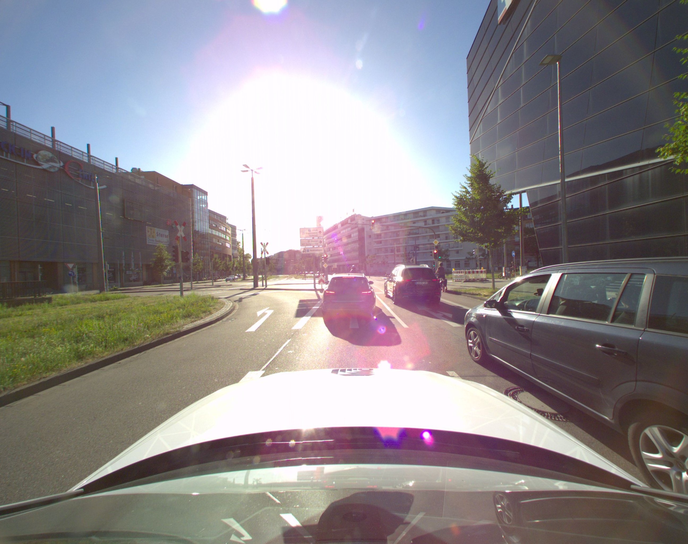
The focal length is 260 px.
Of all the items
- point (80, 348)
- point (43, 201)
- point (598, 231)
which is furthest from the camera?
point (43, 201)

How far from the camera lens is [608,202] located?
11924 millimetres

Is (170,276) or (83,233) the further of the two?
(170,276)

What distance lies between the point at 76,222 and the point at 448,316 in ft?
197

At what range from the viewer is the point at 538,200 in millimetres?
16358

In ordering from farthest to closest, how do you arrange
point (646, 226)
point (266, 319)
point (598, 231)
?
point (598, 231) → point (646, 226) → point (266, 319)

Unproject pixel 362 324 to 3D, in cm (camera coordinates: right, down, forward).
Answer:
(41, 159, 761)

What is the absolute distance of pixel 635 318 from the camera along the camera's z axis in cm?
191

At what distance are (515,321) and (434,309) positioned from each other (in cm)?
689

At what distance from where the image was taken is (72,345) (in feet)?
16.5

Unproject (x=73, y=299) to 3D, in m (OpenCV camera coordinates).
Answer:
(-18.91, 1.99, 17.68)

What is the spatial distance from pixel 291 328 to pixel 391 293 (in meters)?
7.43

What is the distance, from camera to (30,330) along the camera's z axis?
24.7 ft

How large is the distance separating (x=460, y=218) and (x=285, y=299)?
1073 cm

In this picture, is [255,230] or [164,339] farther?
[255,230]

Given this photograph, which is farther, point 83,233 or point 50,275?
point 83,233

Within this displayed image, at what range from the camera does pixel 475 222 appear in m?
13.6

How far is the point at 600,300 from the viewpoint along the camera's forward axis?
2252 millimetres

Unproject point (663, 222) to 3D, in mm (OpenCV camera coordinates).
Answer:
(11966, -1789, 9796)

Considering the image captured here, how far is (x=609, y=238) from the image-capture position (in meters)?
11.9

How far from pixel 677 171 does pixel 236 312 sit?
13.0 metres

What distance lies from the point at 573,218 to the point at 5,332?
22566 mm

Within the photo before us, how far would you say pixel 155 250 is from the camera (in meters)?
60.5
